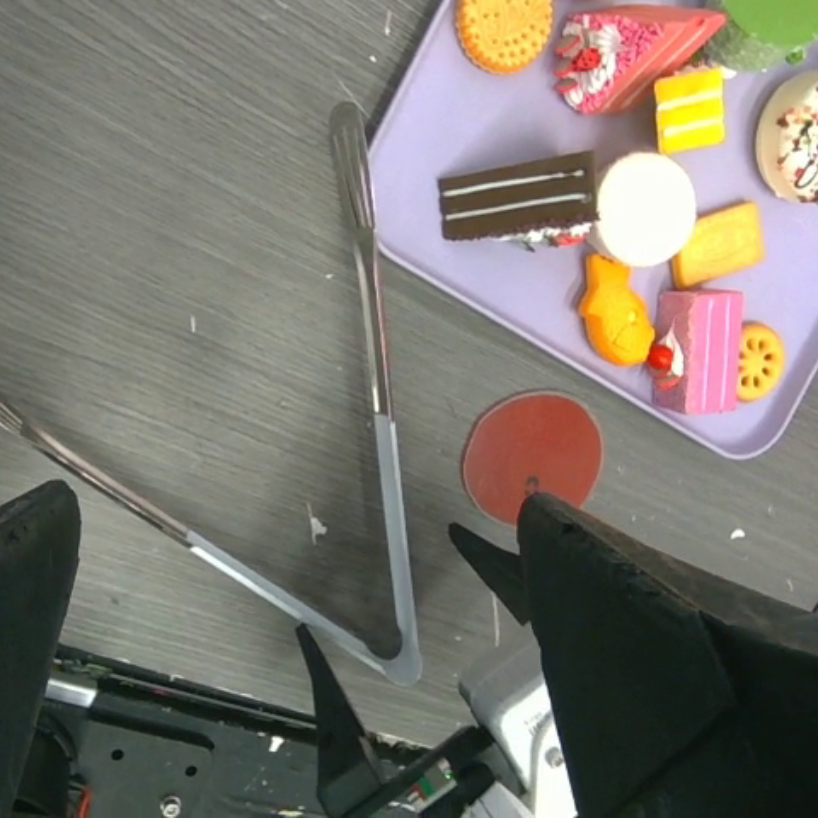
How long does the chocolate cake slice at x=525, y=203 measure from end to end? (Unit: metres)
0.07 m

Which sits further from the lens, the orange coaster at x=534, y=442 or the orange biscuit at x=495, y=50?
The orange coaster

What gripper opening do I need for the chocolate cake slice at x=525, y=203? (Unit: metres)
0.04 m

